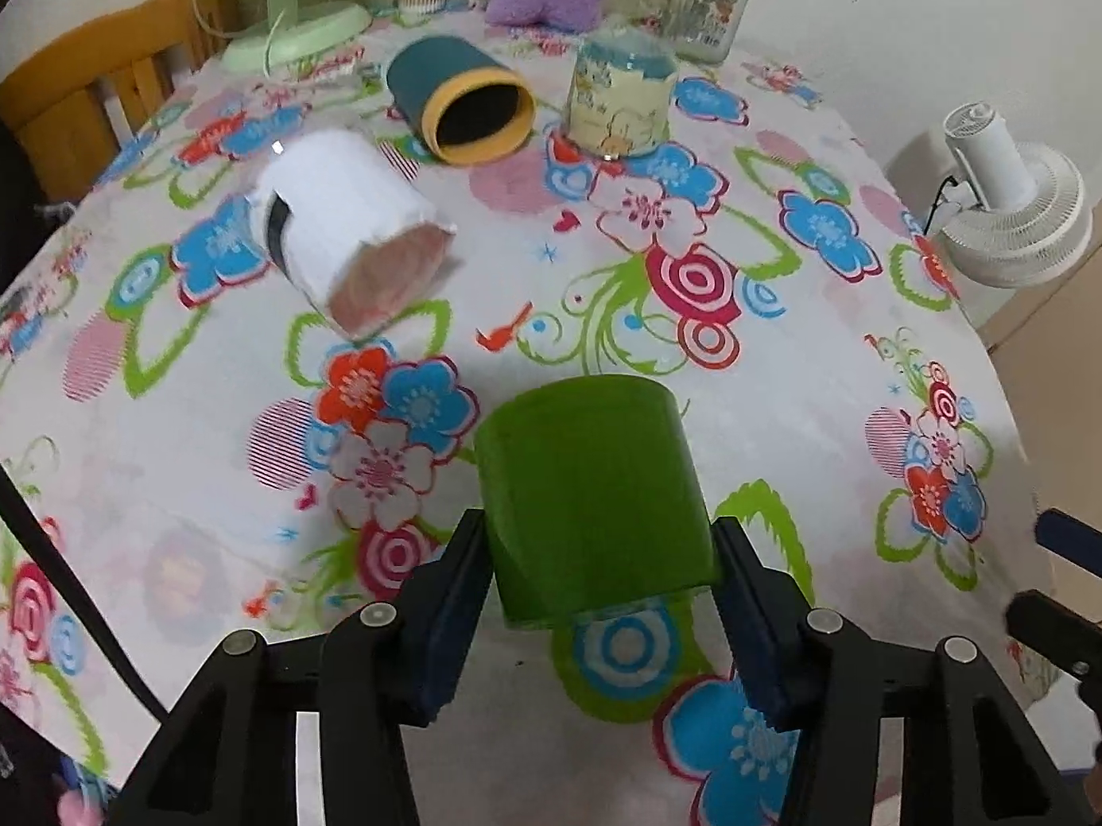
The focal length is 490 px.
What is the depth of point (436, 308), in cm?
20.6
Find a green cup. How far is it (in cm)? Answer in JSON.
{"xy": [598, 524], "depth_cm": 8.9}
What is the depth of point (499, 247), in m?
0.229
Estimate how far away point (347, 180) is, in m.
0.148
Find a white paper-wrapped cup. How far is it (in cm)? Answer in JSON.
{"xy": [337, 219], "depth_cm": 14.2}
